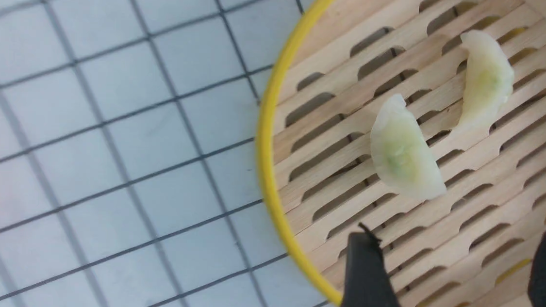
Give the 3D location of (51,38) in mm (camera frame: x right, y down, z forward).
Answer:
(-123, -64, 249)

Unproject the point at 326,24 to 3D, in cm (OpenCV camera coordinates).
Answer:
(2.8, -6.7, 22.9)

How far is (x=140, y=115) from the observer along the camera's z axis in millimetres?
258

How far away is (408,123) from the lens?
238mm

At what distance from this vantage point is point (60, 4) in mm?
247

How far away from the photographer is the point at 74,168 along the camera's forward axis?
0.26 m

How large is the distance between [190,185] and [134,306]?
3.17 inches

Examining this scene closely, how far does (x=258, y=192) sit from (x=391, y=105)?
9.4 cm

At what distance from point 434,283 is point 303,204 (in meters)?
0.09

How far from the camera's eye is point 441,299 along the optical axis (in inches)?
10.39

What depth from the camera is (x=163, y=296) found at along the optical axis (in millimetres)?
269

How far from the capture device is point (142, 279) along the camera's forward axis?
0.27 m

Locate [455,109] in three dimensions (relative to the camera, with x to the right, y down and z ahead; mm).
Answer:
(103, -25, 246)

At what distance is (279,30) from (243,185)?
0.10m

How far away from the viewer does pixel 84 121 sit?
256 millimetres

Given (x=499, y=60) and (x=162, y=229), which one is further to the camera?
(x=162, y=229)

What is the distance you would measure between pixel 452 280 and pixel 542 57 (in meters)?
0.14

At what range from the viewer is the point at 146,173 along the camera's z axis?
0.26 metres

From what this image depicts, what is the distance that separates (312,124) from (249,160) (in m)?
0.05
